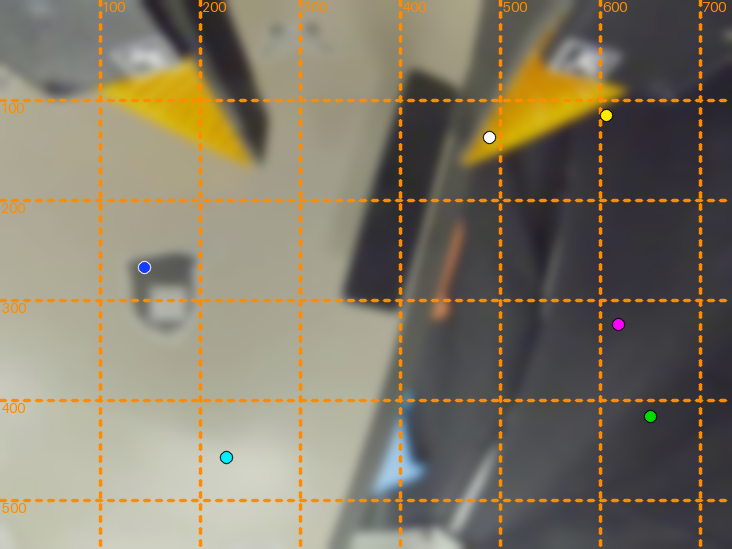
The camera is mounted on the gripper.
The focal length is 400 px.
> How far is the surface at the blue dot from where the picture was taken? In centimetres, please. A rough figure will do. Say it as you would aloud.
Sixteen centimetres.
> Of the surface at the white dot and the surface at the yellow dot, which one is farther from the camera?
The surface at the yellow dot.
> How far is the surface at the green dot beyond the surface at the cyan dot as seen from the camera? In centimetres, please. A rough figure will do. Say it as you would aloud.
Forty centimetres.
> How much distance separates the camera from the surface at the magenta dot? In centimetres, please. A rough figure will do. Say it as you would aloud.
Sixty-three centimetres.
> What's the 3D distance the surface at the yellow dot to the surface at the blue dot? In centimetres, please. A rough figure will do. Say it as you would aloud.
Eighty-eight centimetres.
